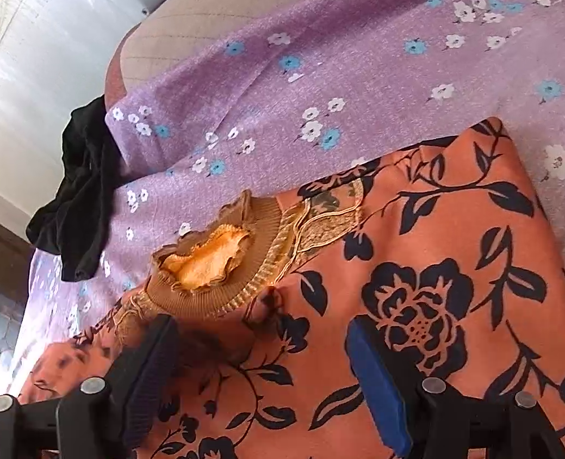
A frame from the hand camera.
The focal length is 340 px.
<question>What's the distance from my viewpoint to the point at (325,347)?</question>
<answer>around 184 mm</answer>
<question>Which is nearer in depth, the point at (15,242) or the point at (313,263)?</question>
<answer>the point at (313,263)</answer>
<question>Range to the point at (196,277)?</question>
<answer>around 295 mm</answer>
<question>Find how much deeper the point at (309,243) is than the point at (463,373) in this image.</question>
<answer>around 112 mm</answer>
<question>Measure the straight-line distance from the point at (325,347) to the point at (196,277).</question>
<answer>around 154 mm</answer>
